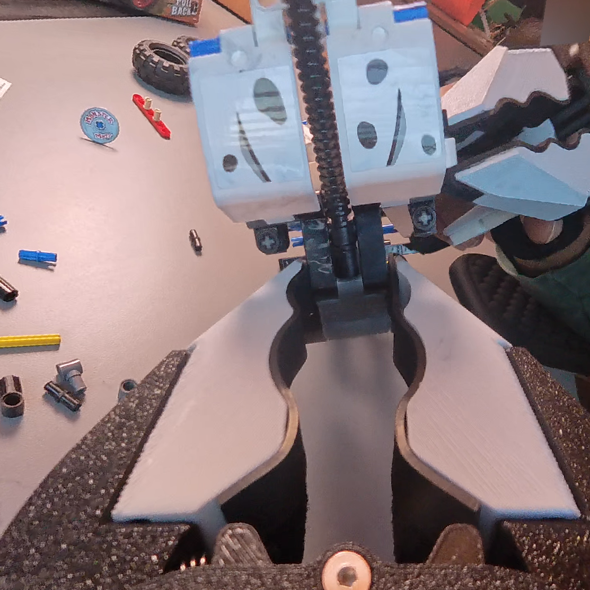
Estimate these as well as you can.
Question: Determine whether pixel x=491, y=248 is located at a distance greater than 23 cm from the camera.
Answer: yep

Question: What's the length of the vector from pixel x=101, y=65 to pixel x=513, y=349? A rough figure will do.
Answer: 44 cm

Question: Say the depth of pixel x=250, y=457. A rough figure will do.
Answer: 7 cm

Question: How far are pixel x=491, y=248 and pixel x=237, y=563 from each other? A rough figure will do.
Answer: 50 cm

Question: how far away is pixel x=283, y=462 from the camera in this shot
A rough figure will do.
Answer: 7 cm

